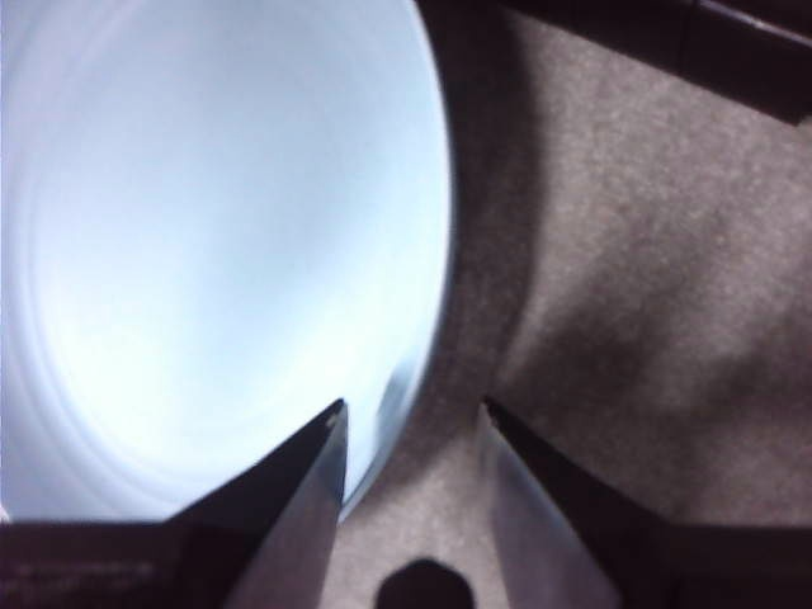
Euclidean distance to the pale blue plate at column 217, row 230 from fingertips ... 77 millimeters
